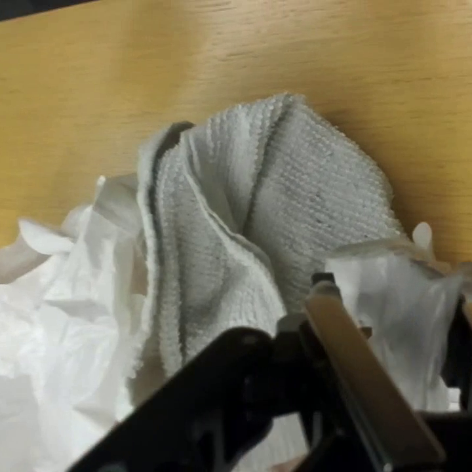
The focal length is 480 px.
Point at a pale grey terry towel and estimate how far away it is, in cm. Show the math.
Pixel: (264, 192)
Edge pixels: (147, 260), (375, 164)
Span in pixels = sqrt((375 - 147)^2 + (260 - 164)^2) = 247 px
Physical span ≈ 13.1 cm
Depth = focal length * physical span / span in pixels = 480 * 13.1 / 247 = 25.5 cm
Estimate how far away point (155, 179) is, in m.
0.252
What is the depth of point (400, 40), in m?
0.268
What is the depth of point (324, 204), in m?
0.257
